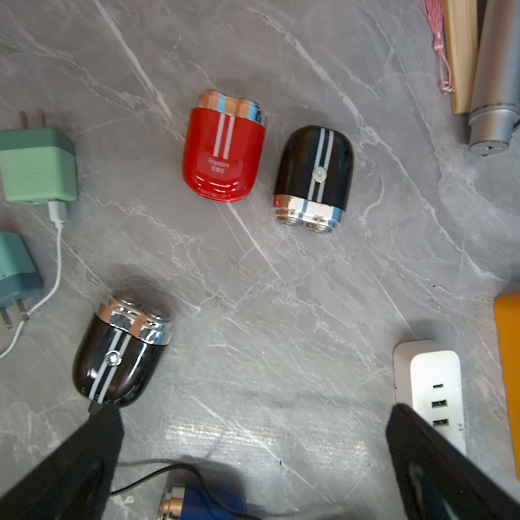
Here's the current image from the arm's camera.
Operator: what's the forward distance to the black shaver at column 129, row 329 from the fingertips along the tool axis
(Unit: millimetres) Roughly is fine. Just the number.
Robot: 94
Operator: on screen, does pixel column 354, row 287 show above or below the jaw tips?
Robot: above
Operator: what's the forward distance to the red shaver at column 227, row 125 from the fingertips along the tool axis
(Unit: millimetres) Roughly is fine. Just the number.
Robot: 157
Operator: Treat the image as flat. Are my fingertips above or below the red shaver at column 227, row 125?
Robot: below
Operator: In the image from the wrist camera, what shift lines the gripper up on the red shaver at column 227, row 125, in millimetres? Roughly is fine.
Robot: left by 21, up by 72
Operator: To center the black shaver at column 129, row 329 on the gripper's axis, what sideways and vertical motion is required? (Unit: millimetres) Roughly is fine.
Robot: left by 87, down by 44
